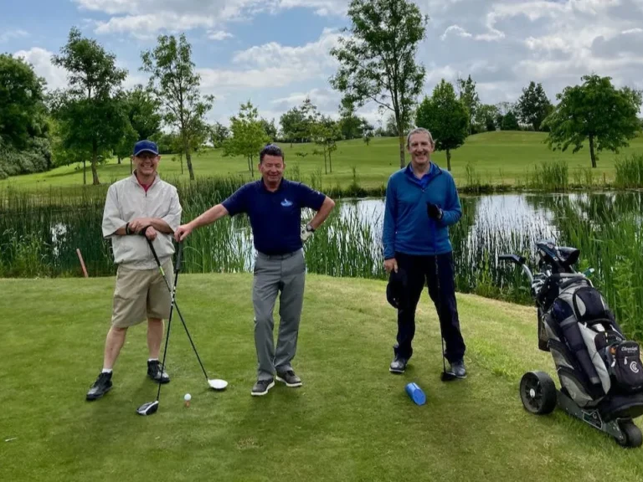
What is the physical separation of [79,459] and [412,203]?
268cm

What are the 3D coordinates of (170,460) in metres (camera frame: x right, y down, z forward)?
(-0.82, 1.20, 3.28)

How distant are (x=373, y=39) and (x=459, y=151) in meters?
24.2

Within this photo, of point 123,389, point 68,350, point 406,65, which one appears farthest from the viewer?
point 406,65

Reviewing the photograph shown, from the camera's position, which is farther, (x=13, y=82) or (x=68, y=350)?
(x=13, y=82)

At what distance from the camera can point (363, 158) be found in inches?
2200

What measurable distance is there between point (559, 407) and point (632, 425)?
18.3 inches

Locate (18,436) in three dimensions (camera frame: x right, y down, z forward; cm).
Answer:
(-179, 115, 353)

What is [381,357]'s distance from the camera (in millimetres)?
4943

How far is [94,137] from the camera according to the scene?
120 ft

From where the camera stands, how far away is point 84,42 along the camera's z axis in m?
36.7

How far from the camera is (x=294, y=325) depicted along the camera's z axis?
14.4 feet

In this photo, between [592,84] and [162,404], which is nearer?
[162,404]

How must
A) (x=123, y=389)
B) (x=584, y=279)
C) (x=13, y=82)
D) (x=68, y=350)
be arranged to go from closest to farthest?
(x=584, y=279)
(x=123, y=389)
(x=68, y=350)
(x=13, y=82)

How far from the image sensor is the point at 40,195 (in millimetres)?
25289

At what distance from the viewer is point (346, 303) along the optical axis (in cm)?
673

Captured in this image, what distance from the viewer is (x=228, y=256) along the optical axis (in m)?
11.2

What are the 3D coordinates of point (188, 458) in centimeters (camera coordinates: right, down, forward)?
(-73, 119, 331)

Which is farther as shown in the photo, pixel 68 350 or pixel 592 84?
pixel 592 84

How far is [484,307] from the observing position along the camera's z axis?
7428 mm

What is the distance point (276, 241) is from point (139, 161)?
1.08 metres

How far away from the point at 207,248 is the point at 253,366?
663cm

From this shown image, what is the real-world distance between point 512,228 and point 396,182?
9105 mm
